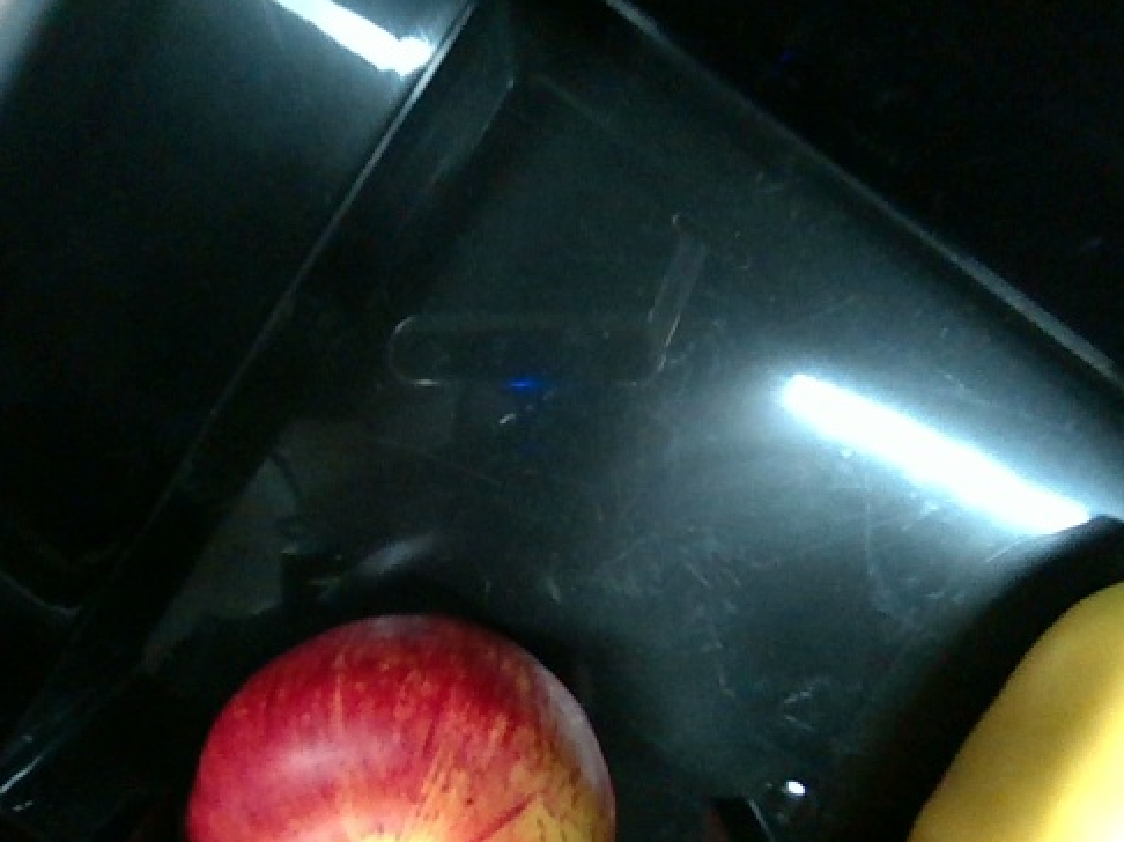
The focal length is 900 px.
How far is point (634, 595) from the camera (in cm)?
19.1
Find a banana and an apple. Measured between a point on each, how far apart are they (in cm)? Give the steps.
Banana: at (1067, 833), depth: about 15.6 cm
Apple: at (403, 815), depth: about 12.9 cm
Gap in the image plane: about 11.4 cm
Depth gap = 15.6 - 12.9 = 2.7 cm
Distance = sqrt(gap in the image plane^2 + depth gap^2) = sqrt(11.4^2 + 2.7^2) = 11.7 cm
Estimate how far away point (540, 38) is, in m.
0.172
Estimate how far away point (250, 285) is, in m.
0.166
